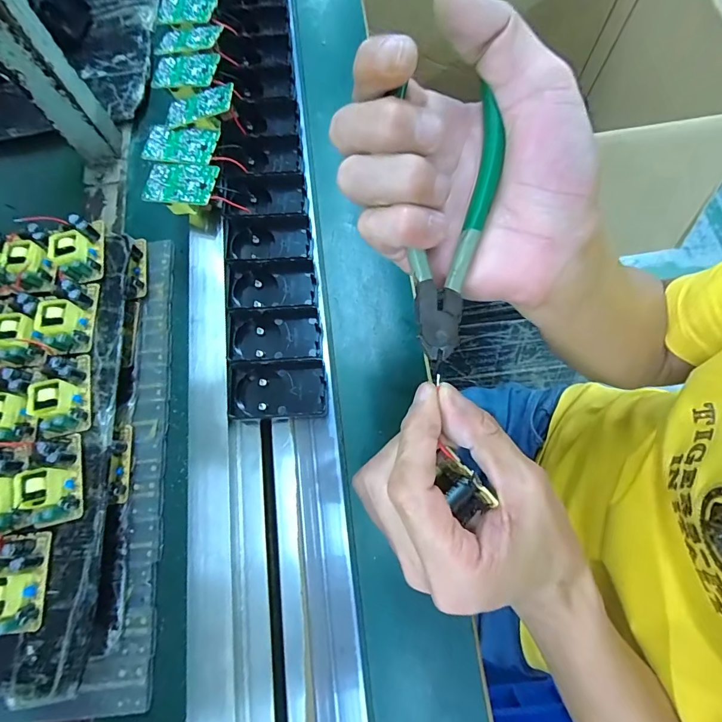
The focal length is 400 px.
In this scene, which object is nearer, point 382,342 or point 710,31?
point 382,342

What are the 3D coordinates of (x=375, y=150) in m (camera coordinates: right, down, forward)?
(0.006, -0.091, 0.172)

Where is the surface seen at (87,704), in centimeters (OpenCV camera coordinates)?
(-19.9, 25.1, 29.0)

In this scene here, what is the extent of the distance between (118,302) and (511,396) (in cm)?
44.6

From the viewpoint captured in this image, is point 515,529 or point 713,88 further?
point 713,88

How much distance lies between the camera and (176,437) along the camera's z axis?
1.170 feet

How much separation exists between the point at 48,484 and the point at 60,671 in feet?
0.405

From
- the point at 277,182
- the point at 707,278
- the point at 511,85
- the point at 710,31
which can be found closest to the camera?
the point at 511,85

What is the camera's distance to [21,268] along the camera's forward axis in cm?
34.1

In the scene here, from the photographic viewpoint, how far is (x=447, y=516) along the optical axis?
0.169 meters

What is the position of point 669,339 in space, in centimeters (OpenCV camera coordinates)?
(23.3, -1.6, 30.0)

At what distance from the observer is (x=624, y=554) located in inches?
12.28

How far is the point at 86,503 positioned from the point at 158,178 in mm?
267

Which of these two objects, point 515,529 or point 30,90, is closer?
point 515,529

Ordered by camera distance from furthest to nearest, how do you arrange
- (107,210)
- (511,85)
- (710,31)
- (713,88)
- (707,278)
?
1. (713,88)
2. (710,31)
3. (107,210)
4. (707,278)
5. (511,85)

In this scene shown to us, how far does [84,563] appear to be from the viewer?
28.7cm

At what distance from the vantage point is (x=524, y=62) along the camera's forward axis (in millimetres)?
169

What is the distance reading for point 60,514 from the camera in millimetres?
287

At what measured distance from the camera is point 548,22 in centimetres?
74.9

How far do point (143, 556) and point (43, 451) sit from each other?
0.365ft

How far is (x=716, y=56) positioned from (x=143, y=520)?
46.80 inches

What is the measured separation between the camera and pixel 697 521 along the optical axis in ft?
0.817

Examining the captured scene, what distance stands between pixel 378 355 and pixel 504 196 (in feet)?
0.705
